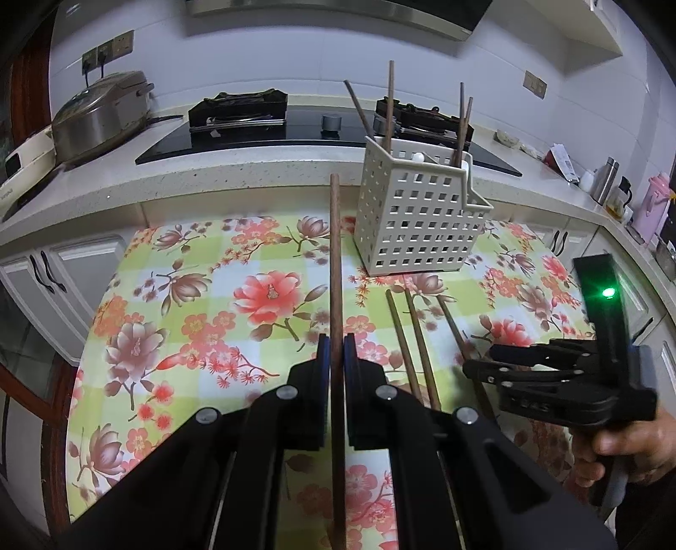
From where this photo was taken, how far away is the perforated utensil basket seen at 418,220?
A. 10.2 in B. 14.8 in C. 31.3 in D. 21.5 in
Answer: A. 10.2 in
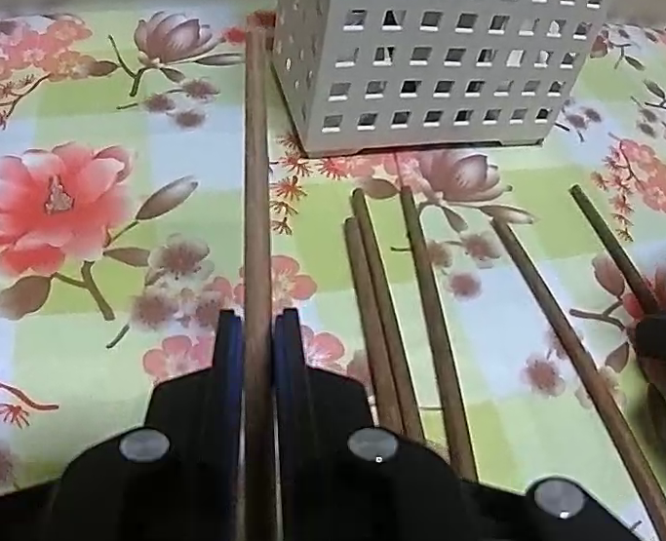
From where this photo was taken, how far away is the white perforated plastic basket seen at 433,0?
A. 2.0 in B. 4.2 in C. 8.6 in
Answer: C. 8.6 in
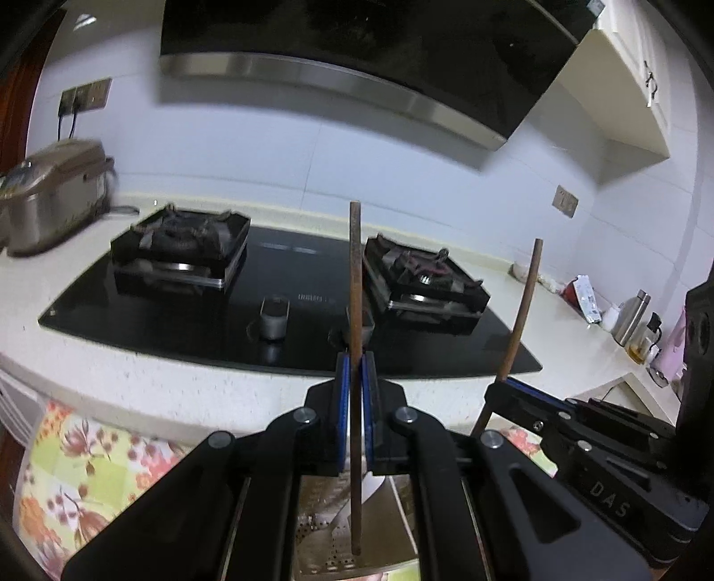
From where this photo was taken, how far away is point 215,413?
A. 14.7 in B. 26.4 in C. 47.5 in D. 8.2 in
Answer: D. 8.2 in
